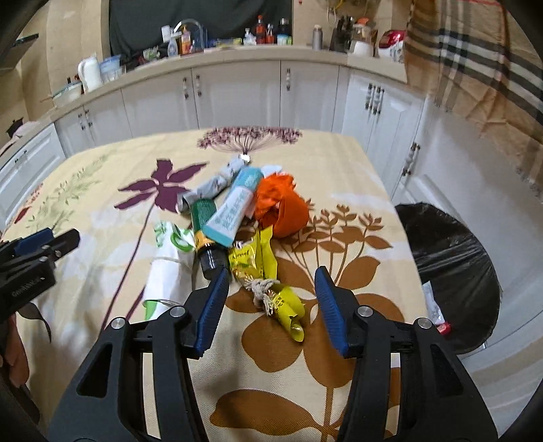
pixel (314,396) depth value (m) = 0.087
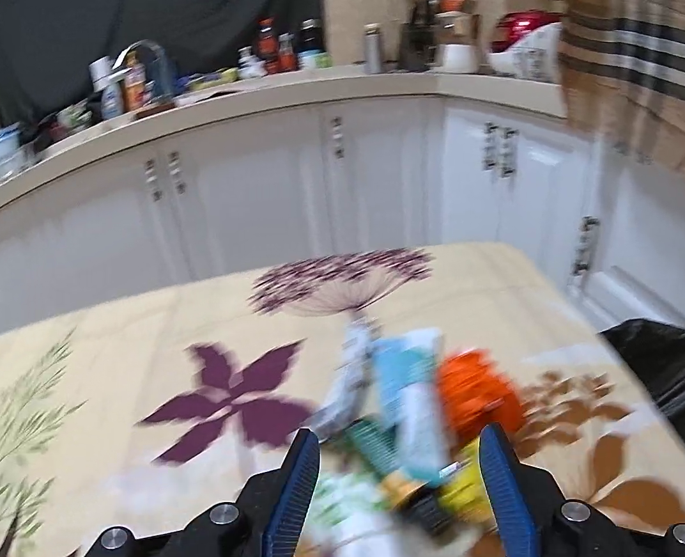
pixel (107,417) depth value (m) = 0.243
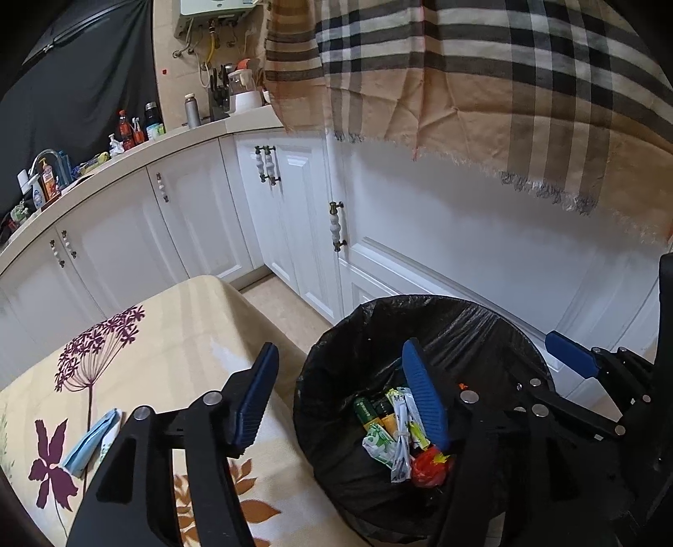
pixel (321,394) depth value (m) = 0.260
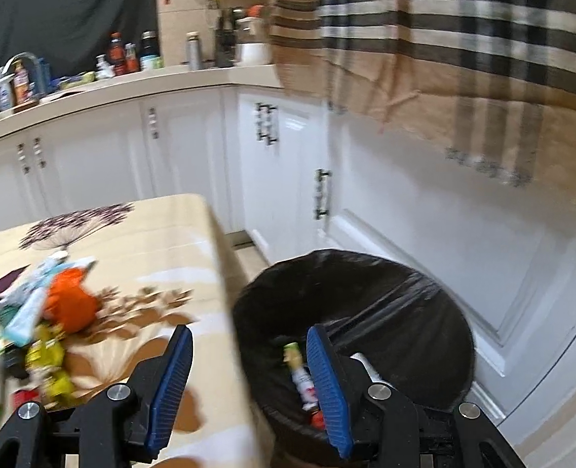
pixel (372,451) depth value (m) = 0.062
